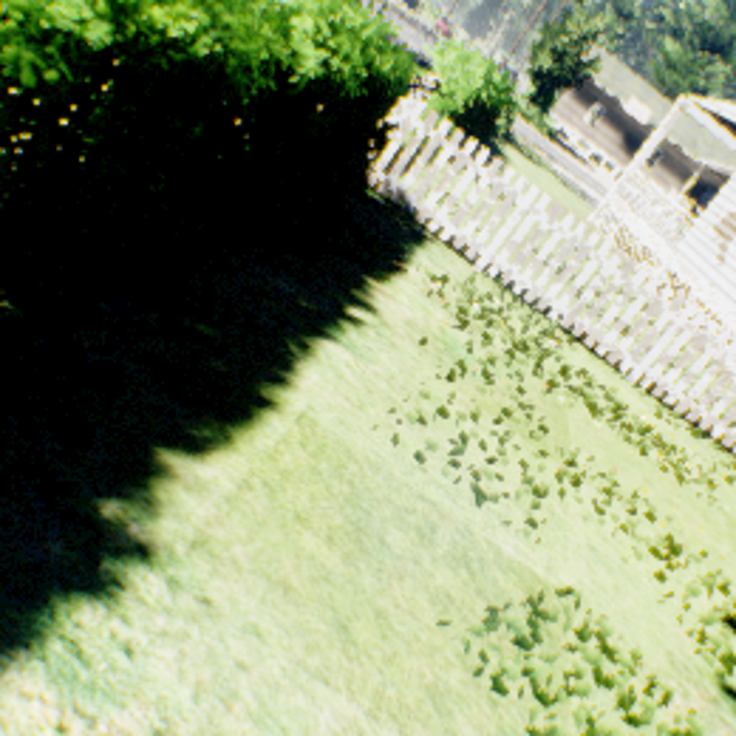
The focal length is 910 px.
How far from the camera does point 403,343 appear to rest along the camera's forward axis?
7599 mm

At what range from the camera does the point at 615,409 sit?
32.3ft

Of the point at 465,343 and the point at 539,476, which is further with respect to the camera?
the point at 465,343

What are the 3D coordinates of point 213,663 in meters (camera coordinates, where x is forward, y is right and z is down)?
(3.45, -0.54, 1.09)

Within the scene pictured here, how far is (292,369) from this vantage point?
5948 millimetres

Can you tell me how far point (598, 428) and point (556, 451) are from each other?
5.09 feet

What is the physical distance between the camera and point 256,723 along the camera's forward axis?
332 centimetres

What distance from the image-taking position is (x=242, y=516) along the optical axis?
4.31 metres

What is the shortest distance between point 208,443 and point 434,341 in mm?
3803

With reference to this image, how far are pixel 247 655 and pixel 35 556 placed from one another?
85cm

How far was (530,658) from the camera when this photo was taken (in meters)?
4.57

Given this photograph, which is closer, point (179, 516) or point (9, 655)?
point (9, 655)

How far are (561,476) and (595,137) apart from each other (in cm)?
5959

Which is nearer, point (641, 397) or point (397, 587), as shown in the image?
point (397, 587)

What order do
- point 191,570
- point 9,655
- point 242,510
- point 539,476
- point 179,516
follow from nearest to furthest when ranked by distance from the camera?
point 9,655, point 191,570, point 179,516, point 242,510, point 539,476

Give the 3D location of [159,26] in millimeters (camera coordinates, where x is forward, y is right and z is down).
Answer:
(3773, -800, -1365)

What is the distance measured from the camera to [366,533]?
189 inches

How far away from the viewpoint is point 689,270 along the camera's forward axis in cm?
2054

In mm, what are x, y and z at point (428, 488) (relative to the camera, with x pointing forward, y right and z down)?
(5648, 412, 748)

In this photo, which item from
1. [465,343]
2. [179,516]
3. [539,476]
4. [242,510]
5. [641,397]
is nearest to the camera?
[179,516]

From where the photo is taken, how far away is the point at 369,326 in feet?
24.5

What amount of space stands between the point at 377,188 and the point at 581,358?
3.54 meters

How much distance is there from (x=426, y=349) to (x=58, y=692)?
5175 mm
